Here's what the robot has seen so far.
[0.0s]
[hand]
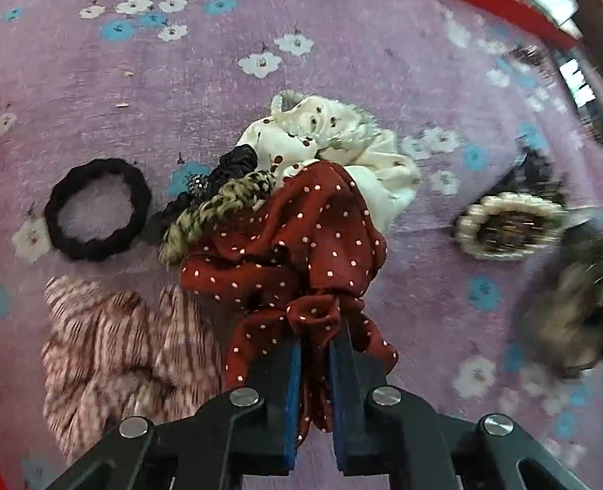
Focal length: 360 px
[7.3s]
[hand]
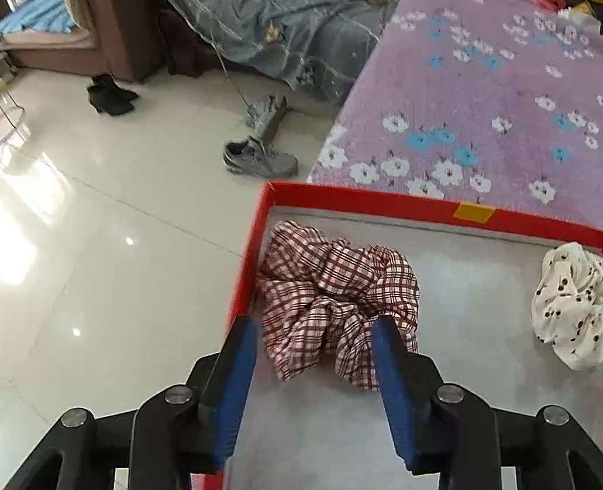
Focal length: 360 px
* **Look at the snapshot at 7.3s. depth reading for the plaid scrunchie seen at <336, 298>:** 173 millimeters
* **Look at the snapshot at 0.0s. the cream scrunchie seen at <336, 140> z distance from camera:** 175 millimeters
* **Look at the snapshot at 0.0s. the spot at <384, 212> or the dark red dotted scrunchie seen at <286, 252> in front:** the dark red dotted scrunchie seen at <286, 252>
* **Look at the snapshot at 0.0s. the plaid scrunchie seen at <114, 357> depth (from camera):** 116 millimeters
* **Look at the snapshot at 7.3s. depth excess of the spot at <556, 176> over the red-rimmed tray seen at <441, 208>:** 49 millimeters
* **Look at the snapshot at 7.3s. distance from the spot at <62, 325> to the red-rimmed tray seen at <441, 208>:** 1227 millimeters
